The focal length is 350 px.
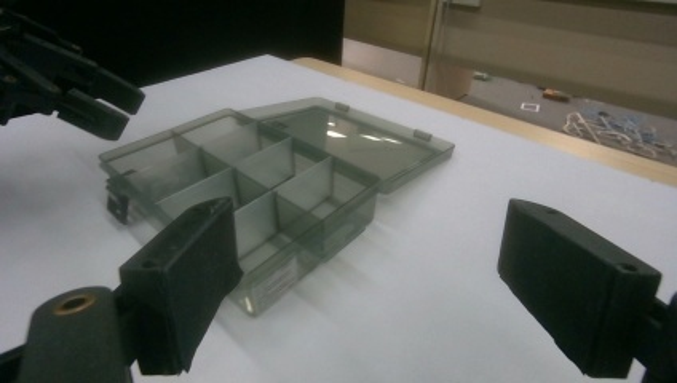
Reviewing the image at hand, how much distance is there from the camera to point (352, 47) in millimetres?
2653

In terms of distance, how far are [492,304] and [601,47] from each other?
1472 millimetres

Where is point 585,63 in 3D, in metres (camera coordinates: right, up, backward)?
(0.939, 0.488, -1.306)

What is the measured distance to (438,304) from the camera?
223 millimetres

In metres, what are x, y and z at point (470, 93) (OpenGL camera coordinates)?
(0.854, 0.633, -2.232)

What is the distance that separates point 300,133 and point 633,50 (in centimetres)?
141.2

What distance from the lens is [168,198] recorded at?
0.785 feet

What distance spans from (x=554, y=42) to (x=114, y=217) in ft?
5.193

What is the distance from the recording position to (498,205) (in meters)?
0.305

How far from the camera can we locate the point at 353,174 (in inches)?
11.02

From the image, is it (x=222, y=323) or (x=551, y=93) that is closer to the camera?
(x=222, y=323)

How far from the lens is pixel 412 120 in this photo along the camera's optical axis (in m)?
0.436

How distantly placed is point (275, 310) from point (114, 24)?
0.749 metres

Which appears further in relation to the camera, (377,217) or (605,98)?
(605,98)

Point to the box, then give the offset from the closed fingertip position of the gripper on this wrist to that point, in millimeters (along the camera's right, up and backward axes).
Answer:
(320, 232), offset (-20, -19, -110)

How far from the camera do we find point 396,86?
1.919 feet

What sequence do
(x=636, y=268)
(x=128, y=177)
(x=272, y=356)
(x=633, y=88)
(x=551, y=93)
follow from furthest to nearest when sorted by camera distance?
(x=551, y=93) → (x=633, y=88) → (x=128, y=177) → (x=272, y=356) → (x=636, y=268)

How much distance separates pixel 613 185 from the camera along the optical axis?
0.330m
